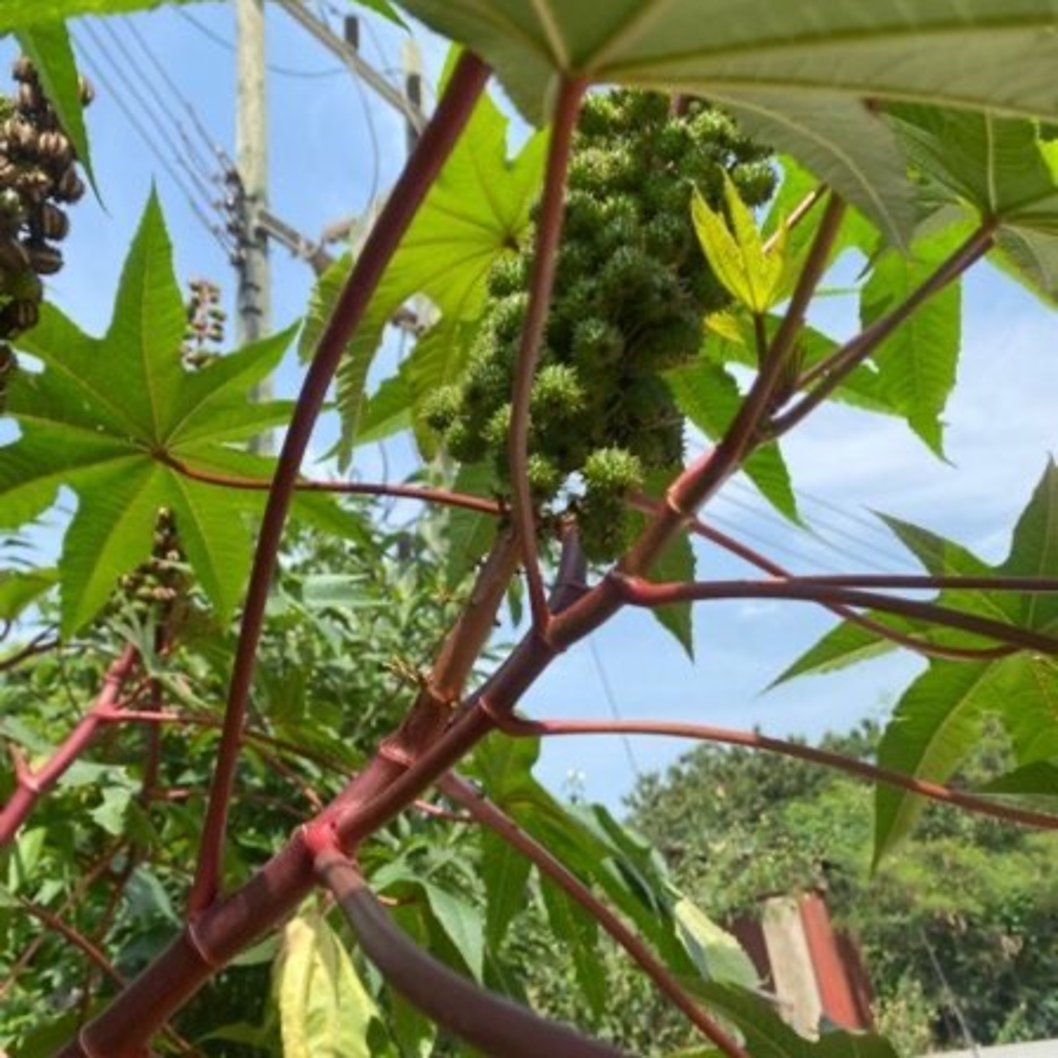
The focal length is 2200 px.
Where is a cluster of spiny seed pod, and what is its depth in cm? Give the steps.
Pixel: (605, 312)
Endpoints: (539, 506), (686, 105)
Size in pixels = √((686 - 539)² + (506 - 105)²) = 427 px
True size ≈ 13.4 cm
Depth = focal length · true size / size in pixels = 2200 · 13.4 / 427 = 69.0 cm
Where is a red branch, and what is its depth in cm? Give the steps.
Pixel: (303, 428)
Endpoints: (190, 910), (466, 53)
Size in pixels = √((466 - 190)² + (910 - 53)²) = 900 px
True size ≈ 23.7 cm
Depth = focal length · true size / size in pixels = 2200 · 23.7 / 900 = 57.9 cm
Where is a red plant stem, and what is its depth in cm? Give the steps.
Pixel: (367, 804)
Endpoints: (62, 1052), (827, 251)
Size in pixels = √((827 - 62)² + (1052 - 251)²) = 1108 px
True size ≈ 32.8 cm
Depth = focal length · true size / size in pixels = 2200 · 32.8 / 1108 = 65.1 cm
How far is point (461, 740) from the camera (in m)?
0.646
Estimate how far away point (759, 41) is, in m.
0.514
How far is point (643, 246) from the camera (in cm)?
68.7
